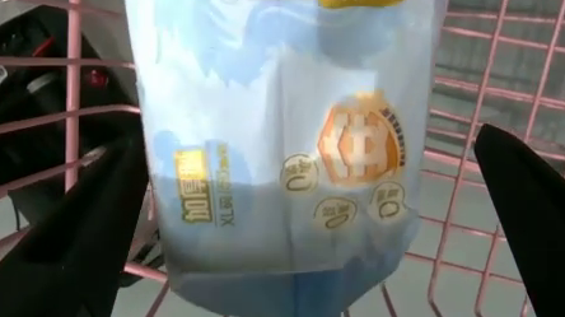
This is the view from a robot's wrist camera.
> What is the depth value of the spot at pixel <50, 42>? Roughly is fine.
67 centimeters
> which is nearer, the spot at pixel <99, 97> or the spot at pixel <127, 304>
the spot at pixel <99, 97>
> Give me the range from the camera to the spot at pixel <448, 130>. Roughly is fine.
69 centimeters
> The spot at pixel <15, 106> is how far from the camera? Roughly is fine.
69 centimeters
